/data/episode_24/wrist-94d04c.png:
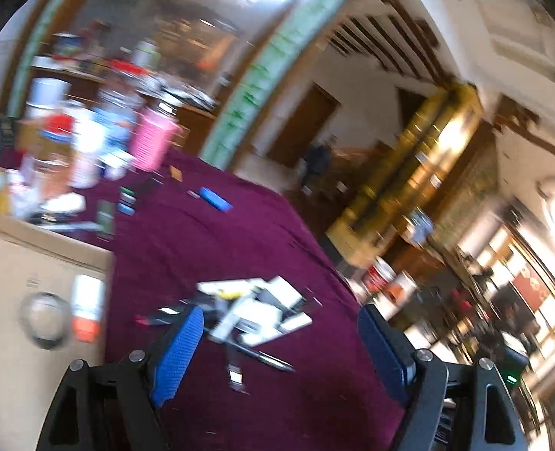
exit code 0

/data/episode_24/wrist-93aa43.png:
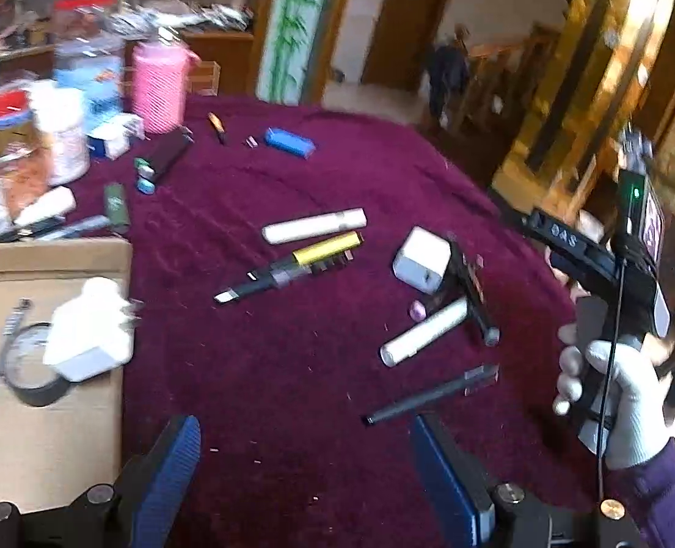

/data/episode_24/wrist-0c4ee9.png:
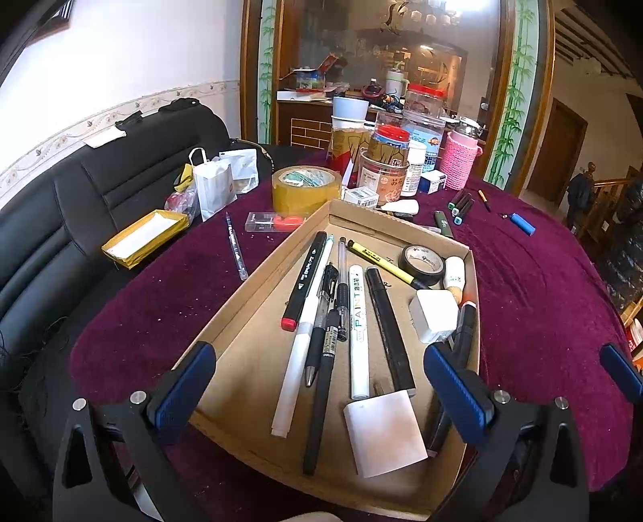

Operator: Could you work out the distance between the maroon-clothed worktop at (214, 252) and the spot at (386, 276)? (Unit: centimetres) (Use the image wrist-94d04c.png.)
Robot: That's roughly 236 cm.
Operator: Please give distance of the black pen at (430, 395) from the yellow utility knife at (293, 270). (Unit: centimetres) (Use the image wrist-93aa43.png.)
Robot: That's roughly 16 cm.
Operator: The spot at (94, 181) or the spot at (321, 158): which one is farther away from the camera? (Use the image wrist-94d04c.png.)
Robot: The spot at (321, 158) is further.
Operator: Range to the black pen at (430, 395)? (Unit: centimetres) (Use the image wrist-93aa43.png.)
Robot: 27 cm from the camera.
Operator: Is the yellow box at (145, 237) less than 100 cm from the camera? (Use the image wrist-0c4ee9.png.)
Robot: Yep
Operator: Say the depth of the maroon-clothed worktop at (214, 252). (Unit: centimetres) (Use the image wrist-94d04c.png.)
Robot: Somewhere near 40 cm.
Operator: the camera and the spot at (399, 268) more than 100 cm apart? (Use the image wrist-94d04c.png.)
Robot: Yep
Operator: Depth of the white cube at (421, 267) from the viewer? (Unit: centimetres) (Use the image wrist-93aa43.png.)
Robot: Estimated at 36 cm.
